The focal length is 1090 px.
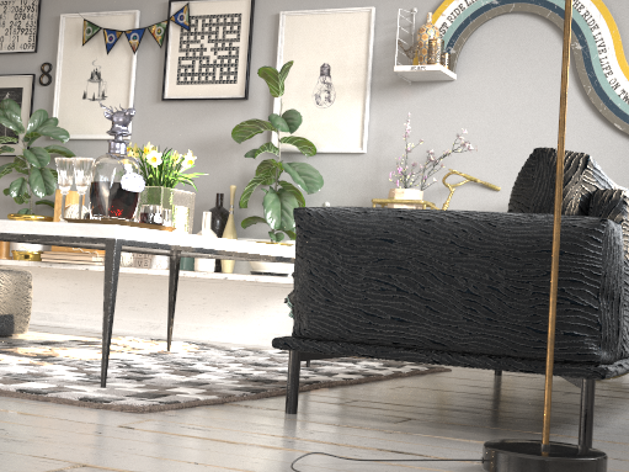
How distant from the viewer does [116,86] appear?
6.65m

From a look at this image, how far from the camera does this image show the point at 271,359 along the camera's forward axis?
4.83 meters

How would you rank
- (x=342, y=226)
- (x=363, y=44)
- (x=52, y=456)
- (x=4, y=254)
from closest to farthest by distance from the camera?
(x=52, y=456) < (x=342, y=226) < (x=363, y=44) < (x=4, y=254)

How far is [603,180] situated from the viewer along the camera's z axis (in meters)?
3.04

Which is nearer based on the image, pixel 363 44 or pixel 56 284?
pixel 363 44

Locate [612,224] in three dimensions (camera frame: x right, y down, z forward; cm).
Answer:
(75, -3, 274)

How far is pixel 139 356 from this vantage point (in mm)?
4518

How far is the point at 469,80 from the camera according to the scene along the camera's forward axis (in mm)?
5705

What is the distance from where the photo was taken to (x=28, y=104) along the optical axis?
6937 millimetres

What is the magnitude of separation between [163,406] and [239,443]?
1.73 feet

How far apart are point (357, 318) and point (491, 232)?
1.41 feet

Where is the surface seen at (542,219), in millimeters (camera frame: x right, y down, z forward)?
(586, -41, 2796)

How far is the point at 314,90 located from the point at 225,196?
2.65ft

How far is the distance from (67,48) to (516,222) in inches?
184

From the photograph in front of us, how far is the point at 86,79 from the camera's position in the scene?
6752 mm

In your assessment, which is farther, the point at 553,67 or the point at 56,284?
the point at 56,284

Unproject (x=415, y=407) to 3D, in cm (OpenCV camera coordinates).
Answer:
(32, 54, 345)

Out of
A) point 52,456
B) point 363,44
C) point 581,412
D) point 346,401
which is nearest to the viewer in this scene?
point 52,456

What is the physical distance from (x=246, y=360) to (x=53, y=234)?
4.96ft

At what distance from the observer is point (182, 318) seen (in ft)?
20.9

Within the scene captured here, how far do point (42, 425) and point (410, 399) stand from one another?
4.81ft

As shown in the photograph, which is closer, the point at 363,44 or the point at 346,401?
the point at 346,401

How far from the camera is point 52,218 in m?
6.57
